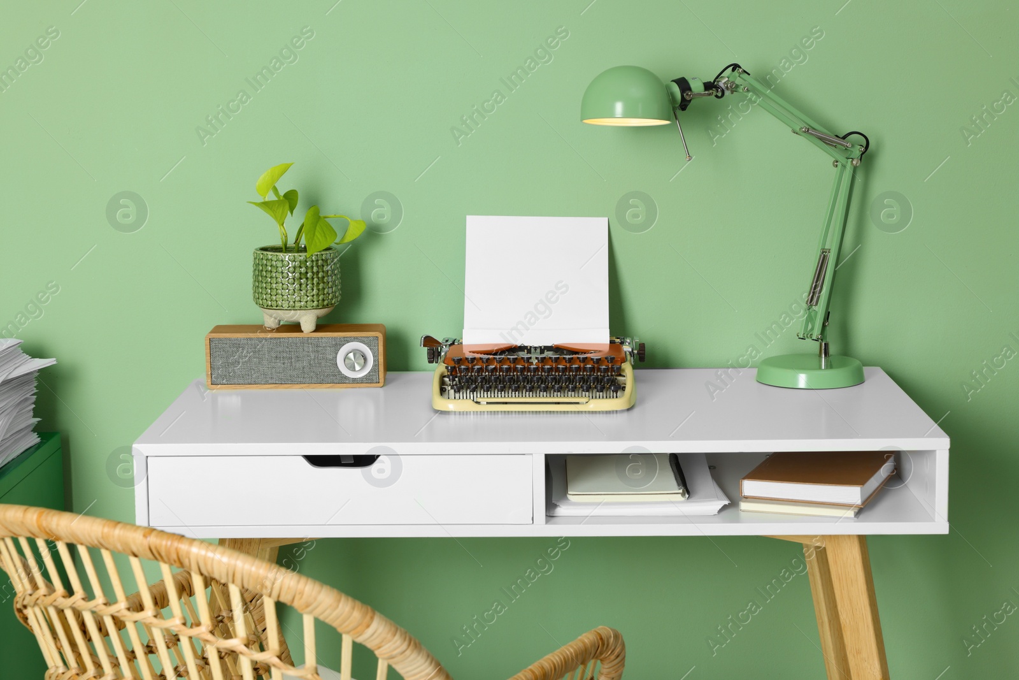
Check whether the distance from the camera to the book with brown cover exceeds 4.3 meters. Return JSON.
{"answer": false}
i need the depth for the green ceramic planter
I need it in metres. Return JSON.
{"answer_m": 2.05}
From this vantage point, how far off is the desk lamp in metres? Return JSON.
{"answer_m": 2.03}
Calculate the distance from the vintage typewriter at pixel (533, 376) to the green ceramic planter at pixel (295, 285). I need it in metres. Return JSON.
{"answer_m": 0.41}
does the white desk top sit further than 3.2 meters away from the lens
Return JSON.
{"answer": false}
